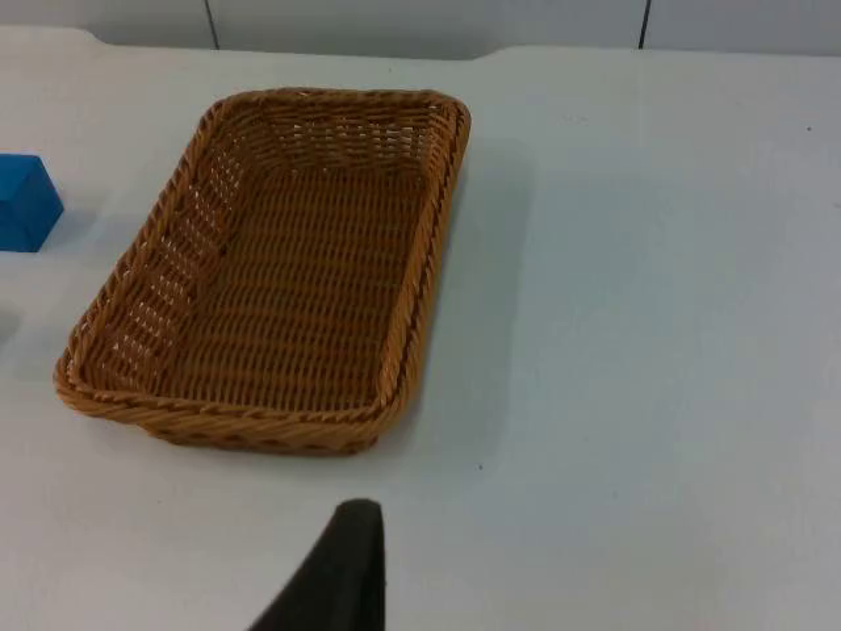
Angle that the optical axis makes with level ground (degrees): 48°
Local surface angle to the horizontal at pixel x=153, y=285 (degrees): 70°
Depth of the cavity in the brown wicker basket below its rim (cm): 5.2 centimeters
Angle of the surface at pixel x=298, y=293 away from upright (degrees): 89°
